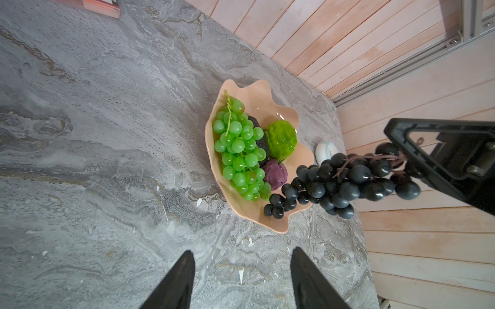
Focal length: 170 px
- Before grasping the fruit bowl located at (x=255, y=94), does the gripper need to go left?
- no
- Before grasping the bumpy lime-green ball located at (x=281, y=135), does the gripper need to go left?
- no
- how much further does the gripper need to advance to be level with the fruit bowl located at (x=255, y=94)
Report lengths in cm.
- 27.4 cm ahead.
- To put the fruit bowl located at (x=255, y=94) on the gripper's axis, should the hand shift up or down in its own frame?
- Move the gripper up.
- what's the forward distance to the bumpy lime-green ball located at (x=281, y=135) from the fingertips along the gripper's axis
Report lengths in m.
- About 0.221 m along the axis.
